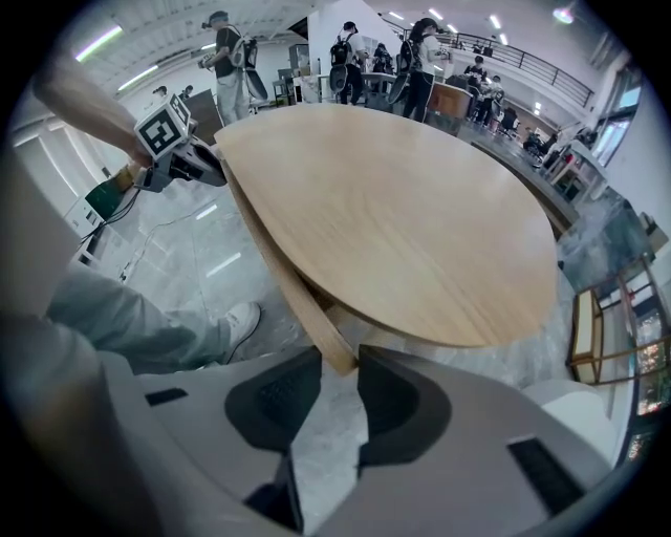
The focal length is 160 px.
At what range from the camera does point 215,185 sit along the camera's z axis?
23.0 cm

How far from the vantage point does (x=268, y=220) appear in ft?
0.37

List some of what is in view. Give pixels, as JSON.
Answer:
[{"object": "drawer", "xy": [278, 256]}]

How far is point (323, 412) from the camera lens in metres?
0.37

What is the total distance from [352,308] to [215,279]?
74.4cm

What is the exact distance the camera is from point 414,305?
0.08 m

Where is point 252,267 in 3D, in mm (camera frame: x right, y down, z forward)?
(-361, -5, 613)

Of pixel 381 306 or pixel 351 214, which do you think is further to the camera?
pixel 351 214

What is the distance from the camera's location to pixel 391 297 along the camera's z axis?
84mm

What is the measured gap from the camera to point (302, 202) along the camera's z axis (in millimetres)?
122

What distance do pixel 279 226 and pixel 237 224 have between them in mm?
824

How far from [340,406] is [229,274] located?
64.7cm

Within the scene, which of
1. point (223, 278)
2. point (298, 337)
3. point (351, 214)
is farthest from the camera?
point (223, 278)

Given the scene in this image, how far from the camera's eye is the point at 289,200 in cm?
12.3

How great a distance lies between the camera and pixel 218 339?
354mm

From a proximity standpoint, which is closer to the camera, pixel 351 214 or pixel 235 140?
pixel 351 214

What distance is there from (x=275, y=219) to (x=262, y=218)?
11 mm

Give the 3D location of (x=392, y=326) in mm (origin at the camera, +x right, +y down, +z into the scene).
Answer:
(27, 29, 76)
